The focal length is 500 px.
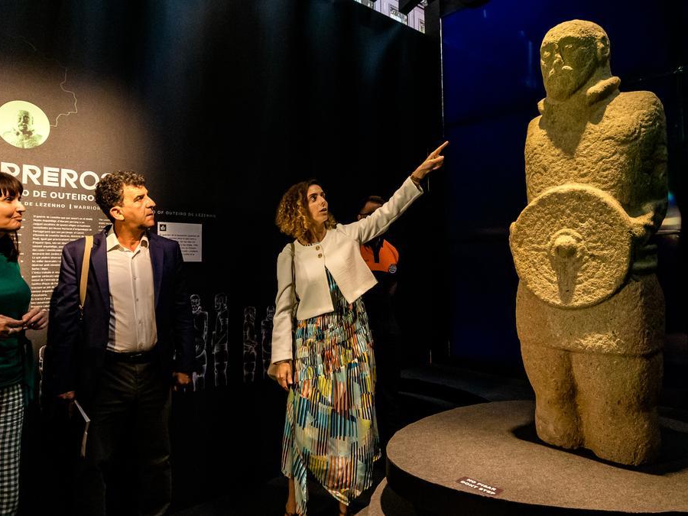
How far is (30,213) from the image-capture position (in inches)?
102

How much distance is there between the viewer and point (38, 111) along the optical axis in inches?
105

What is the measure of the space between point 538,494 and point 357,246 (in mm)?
1429

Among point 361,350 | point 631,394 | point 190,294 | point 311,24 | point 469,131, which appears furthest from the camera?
point 469,131

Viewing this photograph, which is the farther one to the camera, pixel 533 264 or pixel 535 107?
pixel 535 107

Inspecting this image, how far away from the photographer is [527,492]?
70.1 inches

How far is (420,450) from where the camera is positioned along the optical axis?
219 centimetres

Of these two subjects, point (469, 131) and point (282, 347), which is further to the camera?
point (469, 131)

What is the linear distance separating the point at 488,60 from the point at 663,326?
11.1ft

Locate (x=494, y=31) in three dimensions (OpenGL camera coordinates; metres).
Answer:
(1.40, 2.11, -4.75)

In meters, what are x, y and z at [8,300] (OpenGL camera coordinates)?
(-1.39, -0.17, -1.98)

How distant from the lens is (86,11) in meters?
2.90

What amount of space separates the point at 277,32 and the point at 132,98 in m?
1.33

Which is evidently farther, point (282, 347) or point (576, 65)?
point (282, 347)

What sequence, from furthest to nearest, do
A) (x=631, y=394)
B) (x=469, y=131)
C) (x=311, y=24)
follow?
1. (x=469, y=131)
2. (x=311, y=24)
3. (x=631, y=394)

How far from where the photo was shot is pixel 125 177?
2353mm

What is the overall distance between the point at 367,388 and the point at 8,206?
6.14 ft

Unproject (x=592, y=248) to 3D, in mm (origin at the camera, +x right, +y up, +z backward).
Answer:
(1012, 37, -2105)

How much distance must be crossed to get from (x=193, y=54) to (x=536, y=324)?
2.73m

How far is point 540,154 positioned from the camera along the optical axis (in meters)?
2.32

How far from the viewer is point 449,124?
5101 millimetres

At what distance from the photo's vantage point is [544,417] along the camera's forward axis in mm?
2296

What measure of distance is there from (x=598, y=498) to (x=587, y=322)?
2.25 ft
